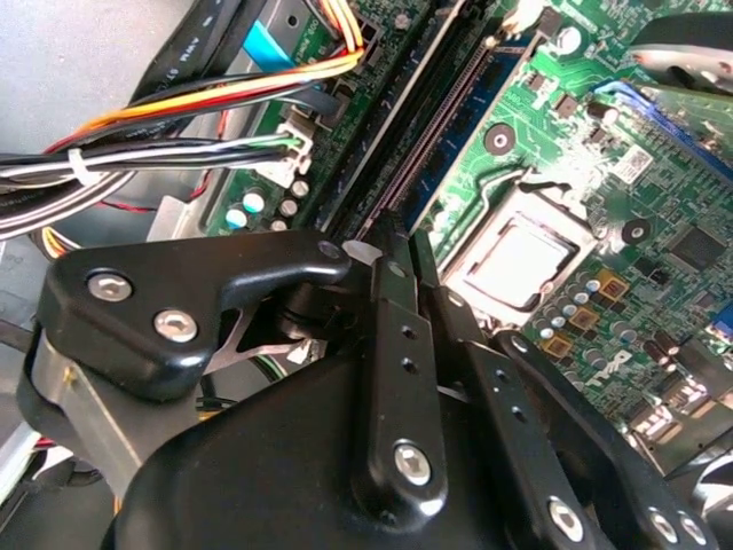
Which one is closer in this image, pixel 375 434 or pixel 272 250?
pixel 375 434

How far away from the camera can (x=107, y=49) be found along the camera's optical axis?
6.51 inches

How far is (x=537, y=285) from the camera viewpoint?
0.642 feet

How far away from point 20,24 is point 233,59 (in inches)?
4.15

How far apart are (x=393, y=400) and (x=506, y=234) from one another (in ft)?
0.409

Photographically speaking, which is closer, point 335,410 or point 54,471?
point 335,410

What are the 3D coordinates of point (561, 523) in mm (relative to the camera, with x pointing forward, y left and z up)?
(67, -29, -37)

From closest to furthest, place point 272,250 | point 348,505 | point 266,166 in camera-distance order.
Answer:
point 348,505 → point 272,250 → point 266,166

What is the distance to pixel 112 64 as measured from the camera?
0.550 feet

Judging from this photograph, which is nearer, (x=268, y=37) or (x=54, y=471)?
(x=268, y=37)

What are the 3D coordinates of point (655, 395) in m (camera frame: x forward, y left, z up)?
(0.235, -0.152, -0.065)

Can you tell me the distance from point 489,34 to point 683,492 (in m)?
0.197

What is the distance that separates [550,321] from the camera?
0.676 feet

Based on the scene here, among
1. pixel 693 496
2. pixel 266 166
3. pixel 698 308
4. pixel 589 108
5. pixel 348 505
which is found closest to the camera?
pixel 348 505

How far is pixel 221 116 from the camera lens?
0.159 metres

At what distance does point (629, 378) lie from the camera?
9.13 inches

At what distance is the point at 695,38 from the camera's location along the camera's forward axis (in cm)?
10.8

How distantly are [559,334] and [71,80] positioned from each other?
0.229 metres

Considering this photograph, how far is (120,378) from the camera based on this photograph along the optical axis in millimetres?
70

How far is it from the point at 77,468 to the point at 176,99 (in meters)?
0.148

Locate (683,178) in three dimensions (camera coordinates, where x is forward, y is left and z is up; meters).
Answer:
(0.180, -0.127, 0.037)

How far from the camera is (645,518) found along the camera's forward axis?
8.0 cm
